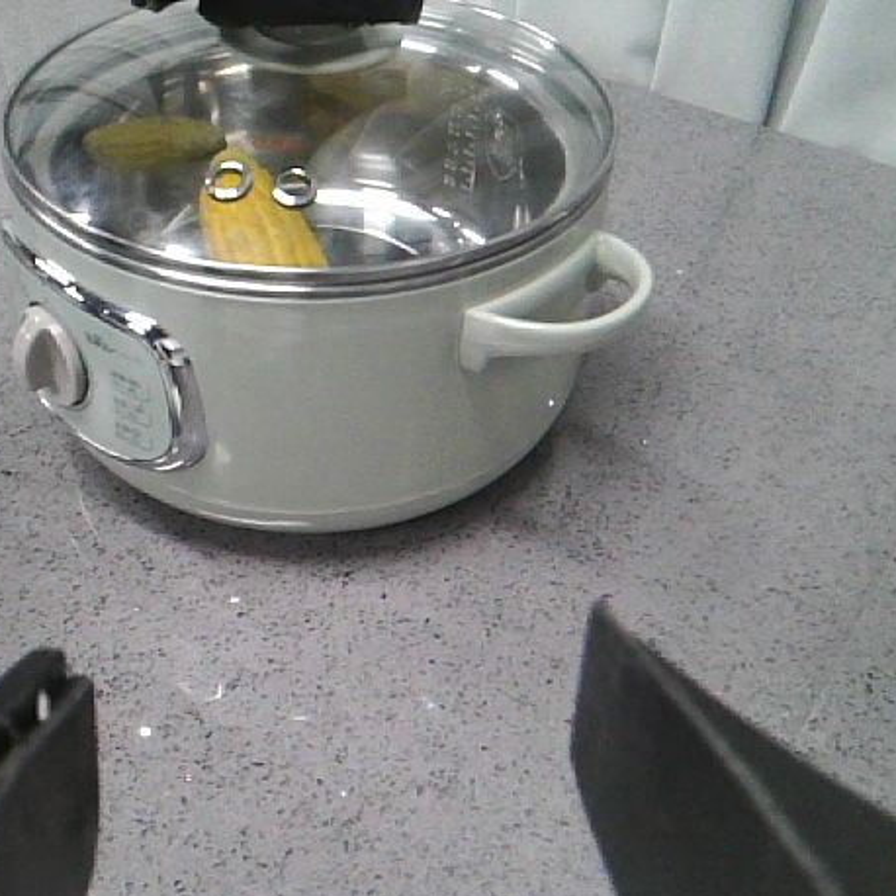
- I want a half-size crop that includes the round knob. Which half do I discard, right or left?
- Right
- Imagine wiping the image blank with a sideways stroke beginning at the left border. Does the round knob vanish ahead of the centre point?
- Yes
